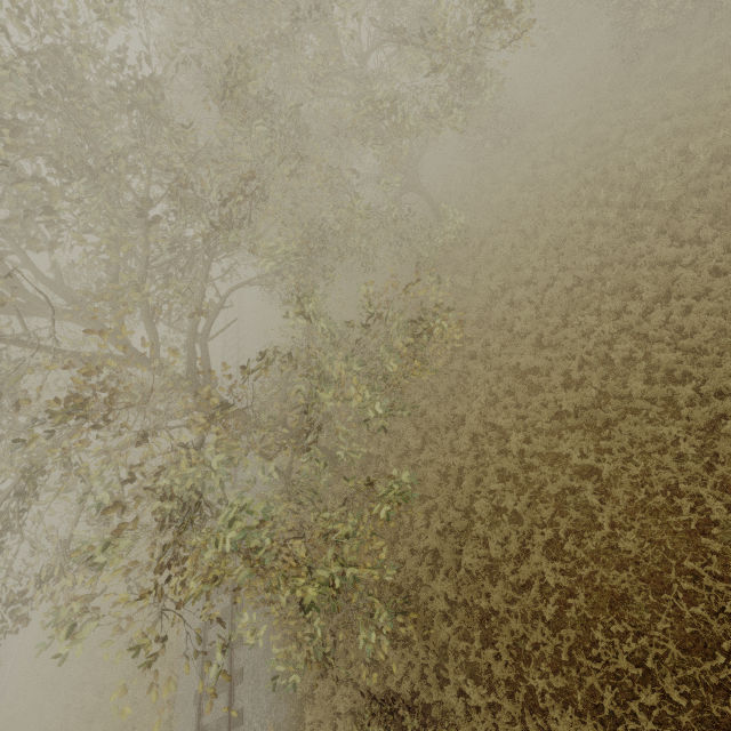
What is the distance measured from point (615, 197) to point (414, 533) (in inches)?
532

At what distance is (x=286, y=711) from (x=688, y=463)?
13.1m

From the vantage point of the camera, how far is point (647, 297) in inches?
430

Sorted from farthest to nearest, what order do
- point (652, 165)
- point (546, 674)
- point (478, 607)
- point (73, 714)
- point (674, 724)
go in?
point (73, 714), point (652, 165), point (478, 607), point (546, 674), point (674, 724)

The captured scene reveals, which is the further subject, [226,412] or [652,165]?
[652,165]

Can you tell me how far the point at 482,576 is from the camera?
10117 millimetres

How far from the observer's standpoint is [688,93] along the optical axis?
13.8 m

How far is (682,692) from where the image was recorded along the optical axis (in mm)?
7086

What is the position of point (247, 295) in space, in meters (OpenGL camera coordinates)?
(-9.49, 5.64, -29.33)

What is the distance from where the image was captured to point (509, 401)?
38.7 ft

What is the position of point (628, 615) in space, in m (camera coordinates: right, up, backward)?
(5.80, -5.49, -8.05)

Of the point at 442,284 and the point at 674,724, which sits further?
the point at 442,284

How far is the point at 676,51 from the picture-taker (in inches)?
594

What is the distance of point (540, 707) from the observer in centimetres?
815

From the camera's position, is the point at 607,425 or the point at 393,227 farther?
the point at 393,227

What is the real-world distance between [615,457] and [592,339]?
3.65 m

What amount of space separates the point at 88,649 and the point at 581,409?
1011 inches

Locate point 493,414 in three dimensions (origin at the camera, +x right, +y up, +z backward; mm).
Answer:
(4183, -1580, -11898)

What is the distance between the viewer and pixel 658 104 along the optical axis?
47.8 ft

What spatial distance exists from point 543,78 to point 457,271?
42.0 ft

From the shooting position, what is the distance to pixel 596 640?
8.15m

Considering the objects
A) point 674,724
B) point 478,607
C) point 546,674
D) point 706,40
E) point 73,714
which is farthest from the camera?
point 73,714

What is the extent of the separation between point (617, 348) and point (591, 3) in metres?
20.9
